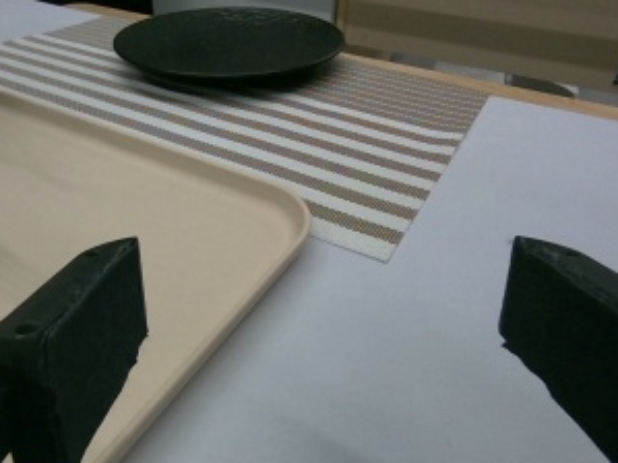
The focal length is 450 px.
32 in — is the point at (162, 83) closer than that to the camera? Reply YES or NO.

YES

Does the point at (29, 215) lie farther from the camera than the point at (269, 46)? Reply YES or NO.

NO

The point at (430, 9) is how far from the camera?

50.9 in

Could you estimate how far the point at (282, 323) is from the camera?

7.1 in

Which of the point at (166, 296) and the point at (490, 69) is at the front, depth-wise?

the point at (166, 296)

